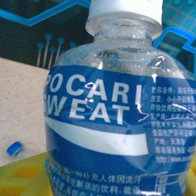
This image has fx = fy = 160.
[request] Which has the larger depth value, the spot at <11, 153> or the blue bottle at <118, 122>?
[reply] the spot at <11, 153>
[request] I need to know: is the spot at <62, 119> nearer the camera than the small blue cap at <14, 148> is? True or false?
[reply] true
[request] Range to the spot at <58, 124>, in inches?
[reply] 2.2in
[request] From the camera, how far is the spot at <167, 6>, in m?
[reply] 0.423m
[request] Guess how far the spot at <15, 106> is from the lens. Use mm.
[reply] 444mm
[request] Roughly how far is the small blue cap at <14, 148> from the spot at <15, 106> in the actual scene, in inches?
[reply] 5.6in
